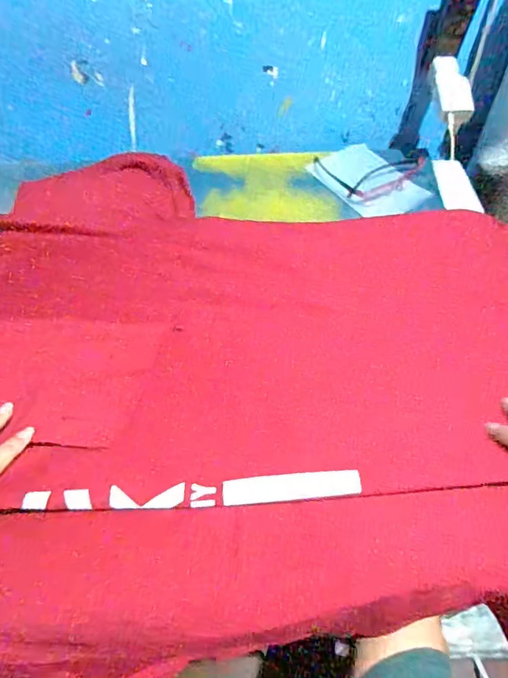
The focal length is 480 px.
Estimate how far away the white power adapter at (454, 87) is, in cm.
69.2
